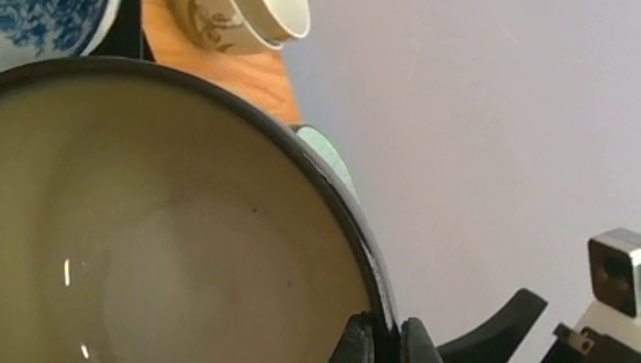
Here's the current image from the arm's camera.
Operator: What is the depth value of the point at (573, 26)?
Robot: Somewhere near 29.1 inches.
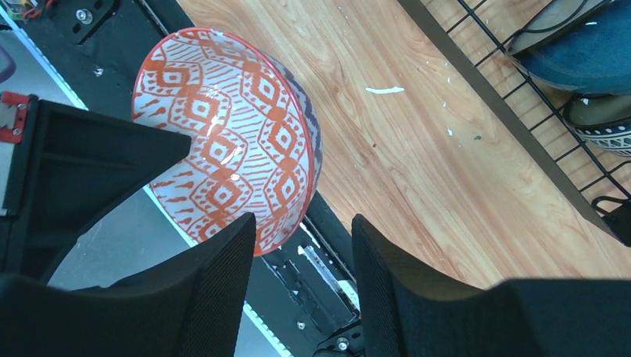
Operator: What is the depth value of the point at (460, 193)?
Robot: Somewhere near 12.8 inches.
